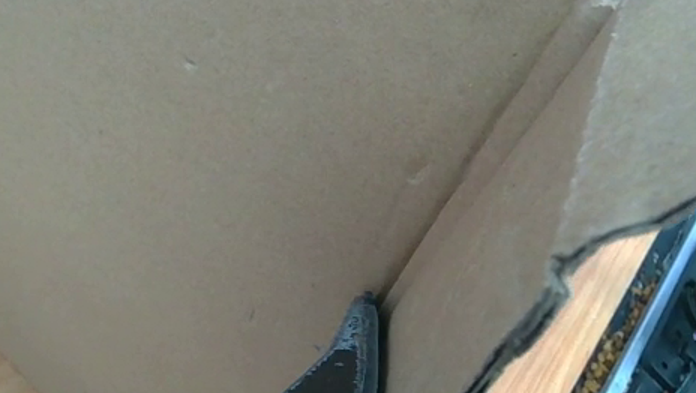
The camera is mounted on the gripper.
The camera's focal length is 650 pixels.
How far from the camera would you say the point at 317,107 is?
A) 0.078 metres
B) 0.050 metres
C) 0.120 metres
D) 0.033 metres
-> C
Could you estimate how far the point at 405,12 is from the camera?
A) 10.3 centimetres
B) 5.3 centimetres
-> A
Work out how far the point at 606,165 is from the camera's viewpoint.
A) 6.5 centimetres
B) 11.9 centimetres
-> A
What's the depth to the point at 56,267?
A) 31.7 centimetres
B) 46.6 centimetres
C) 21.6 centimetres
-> C
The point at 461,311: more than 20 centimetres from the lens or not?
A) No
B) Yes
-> A
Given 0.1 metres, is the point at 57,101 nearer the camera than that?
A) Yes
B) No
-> B
